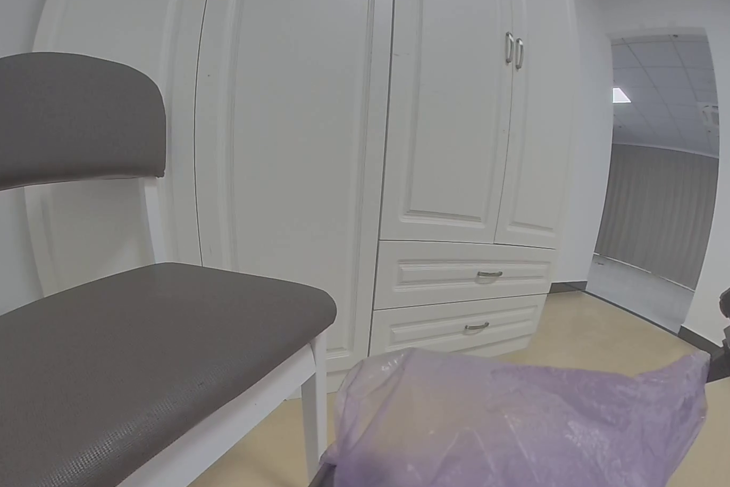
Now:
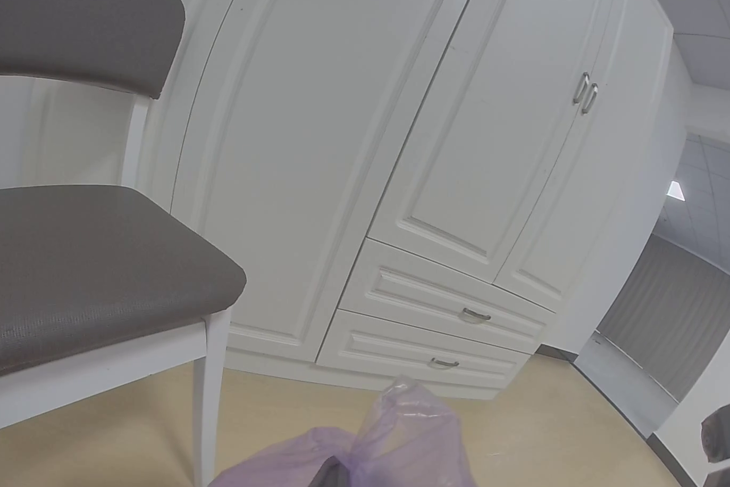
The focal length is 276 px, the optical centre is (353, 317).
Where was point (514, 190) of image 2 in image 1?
[485, 157]
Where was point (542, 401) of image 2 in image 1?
[570, 333]
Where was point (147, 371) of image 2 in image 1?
[282, 397]
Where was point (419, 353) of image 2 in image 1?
[452, 325]
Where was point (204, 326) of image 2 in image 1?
[310, 348]
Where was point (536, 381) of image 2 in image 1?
[559, 317]
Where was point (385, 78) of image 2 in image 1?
[351, 100]
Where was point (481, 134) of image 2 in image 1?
[443, 120]
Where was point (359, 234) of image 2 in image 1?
[373, 240]
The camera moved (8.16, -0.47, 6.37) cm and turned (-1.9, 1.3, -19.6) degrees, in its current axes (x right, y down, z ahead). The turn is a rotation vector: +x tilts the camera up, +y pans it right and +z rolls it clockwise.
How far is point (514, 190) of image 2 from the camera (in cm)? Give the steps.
Match in image 1: (485, 157)
Lens distortion: too large to triangulate
Estimated depth ≈ 58.1 cm
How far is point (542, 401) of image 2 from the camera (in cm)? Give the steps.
Match in image 1: (570, 333)
Lens distortion: too large to triangulate
Estimated depth ≈ 124.0 cm
